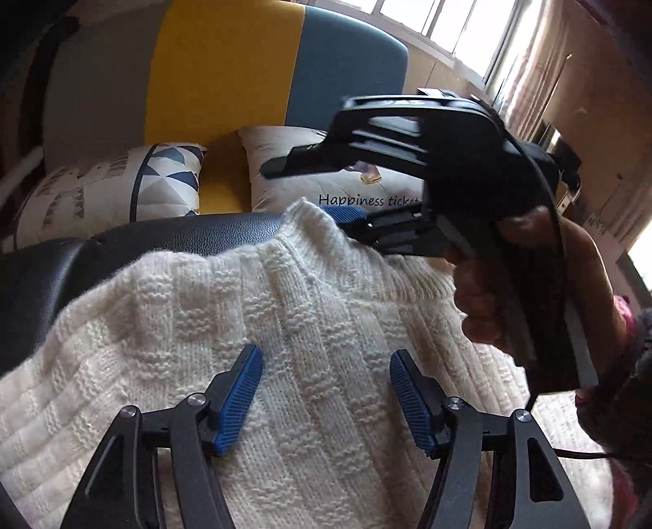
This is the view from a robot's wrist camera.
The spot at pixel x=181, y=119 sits 443 mm from the camera.
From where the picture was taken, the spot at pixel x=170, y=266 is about 106 mm away.
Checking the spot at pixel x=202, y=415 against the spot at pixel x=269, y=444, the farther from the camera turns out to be the spot at pixel x=269, y=444.
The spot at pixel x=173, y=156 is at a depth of 395 mm.
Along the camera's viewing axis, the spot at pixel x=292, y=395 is 105 mm out.
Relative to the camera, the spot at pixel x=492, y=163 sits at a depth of 84 mm.
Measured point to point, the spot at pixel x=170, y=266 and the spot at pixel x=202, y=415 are 74 mm apart.
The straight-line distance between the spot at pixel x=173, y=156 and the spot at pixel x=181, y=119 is 159 mm.
